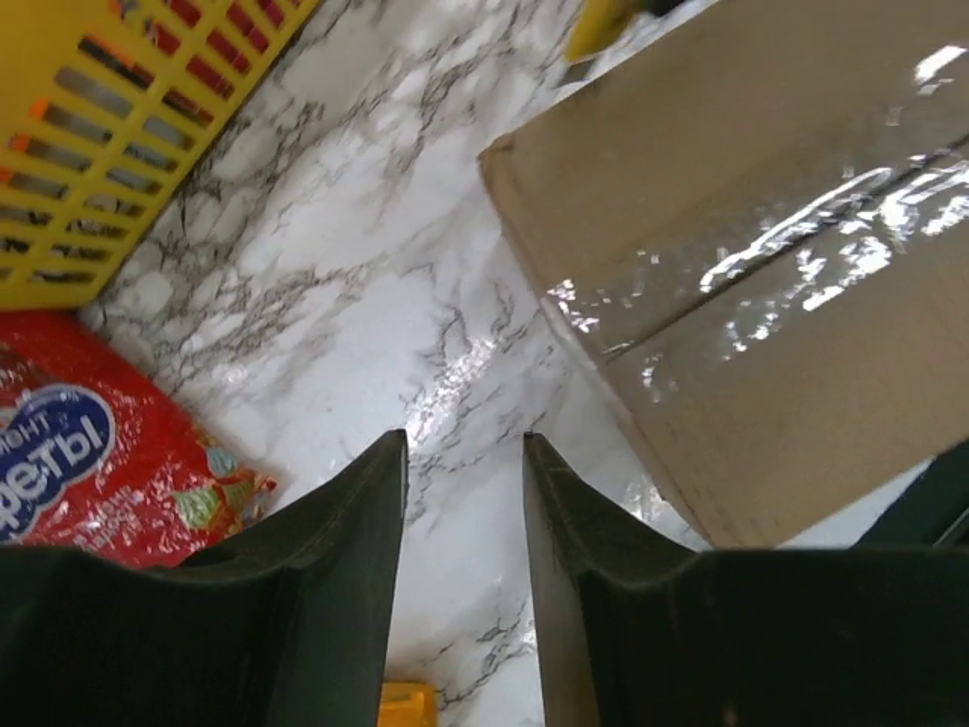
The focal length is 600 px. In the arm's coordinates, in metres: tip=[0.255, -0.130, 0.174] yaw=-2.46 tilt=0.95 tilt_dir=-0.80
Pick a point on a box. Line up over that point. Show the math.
Box: at (707, 208)
Spot straight below the gripper: (511, 428)
Gap right in the image ≈ 0.073 m
Gap up in the image ≈ 0.074 m
Image right, in the arm's axes = (cos(yaw), sin(yaw)) = (cos(-2.46), sin(-2.46)) = (-0.777, -0.630)
Image up, in the arm's axes = (-sin(yaw), cos(yaw)) = (0.630, -0.777)
Move = gap right * image right + gap up * image up = 0.073 * (-0.777, -0.630) + 0.074 * (0.630, -0.777) = (-0.010, -0.103) m
Target = tip + move = (0.255, -0.130) + (-0.010, -0.103) = (0.245, -0.233) m
Distance to move = sqrt((-0.010)^2 + (-0.103)^2) = 0.103 m
Lined up before the move (within 0.02 m)? 0.103 >= 0.02, so no
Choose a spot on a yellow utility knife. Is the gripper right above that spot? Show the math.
Yellow utility knife: at (586, 46)
Spot straight below the gripper: (511, 428)
Gap right in the image ≈ 0.033 m
Gap up in the image ≈ 0.111 m
Image right, in the arm's axes = (cos(yaw), sin(yaw)) = (cos(-2.46), sin(-2.46)) = (-0.777, -0.630)
Image up, in the arm's axes = (-sin(yaw), cos(yaw)) = (0.630, -0.777)
Move = gap right * image right + gap up * image up = 0.033 * (-0.777, -0.630) + 0.111 * (0.630, -0.777) = (0.044, -0.107) m
Target = tip + move = (0.255, -0.130) + (0.044, -0.107) = (0.299, -0.237) m
Distance to move = sqrt(0.044^2 + (-0.107)^2) = 0.116 m
Lined up (within 0.02 m)? 0.116 >= 0.02, so no
